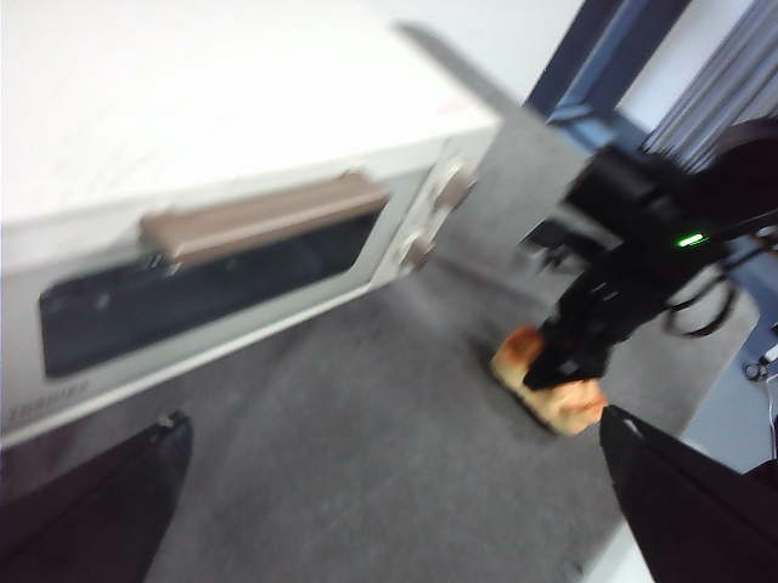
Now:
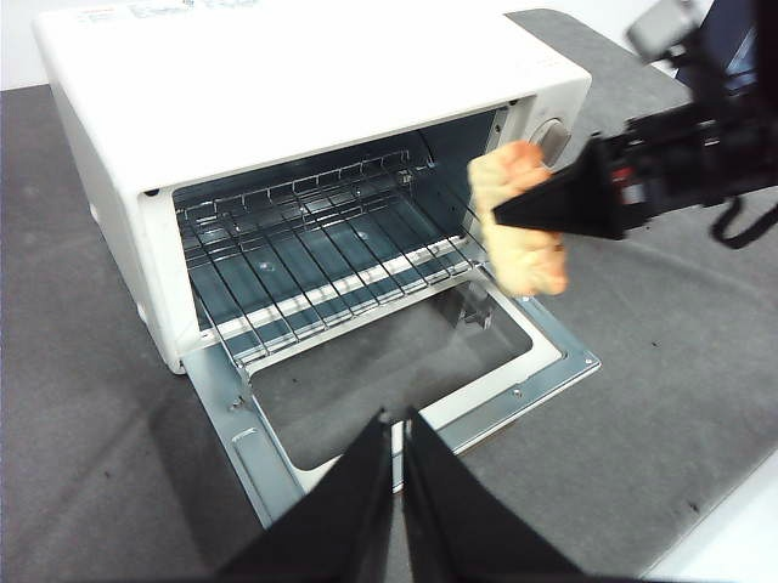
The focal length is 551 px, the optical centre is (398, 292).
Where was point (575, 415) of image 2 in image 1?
[463, 477]
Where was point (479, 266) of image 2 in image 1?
hidden
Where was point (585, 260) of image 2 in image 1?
[466, 301]
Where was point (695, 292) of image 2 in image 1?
hidden
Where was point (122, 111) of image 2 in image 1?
out of view
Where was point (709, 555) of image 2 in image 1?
out of view
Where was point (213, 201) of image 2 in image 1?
hidden
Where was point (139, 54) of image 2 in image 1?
out of view
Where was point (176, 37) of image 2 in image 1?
[2, 12]
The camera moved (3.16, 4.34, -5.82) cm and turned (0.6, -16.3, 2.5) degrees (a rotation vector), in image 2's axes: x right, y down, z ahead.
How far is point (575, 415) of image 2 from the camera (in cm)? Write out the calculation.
In image 1: (463, 477)
Lens distortion: small
With the camera's turn undone = (463, 477) rotated by (-0.6, 16.3, -2.5) degrees = (642, 492)
Shift in y = 492 - 415 = 77 px
Pixels from centre = 492 - 292 = 200 px
Depth = (focal length * move down - pixels from centre * move ahead) / shift = (551 * 4.34 - 200 * (-5.82)) / 77 = (2391.34 - (-1164)) / 77 = 3555.34 / 77 = 46.2 cm
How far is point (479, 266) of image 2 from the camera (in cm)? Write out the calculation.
In image 1: hidden, so can't triangulate
Depth ≈ 53.1 cm
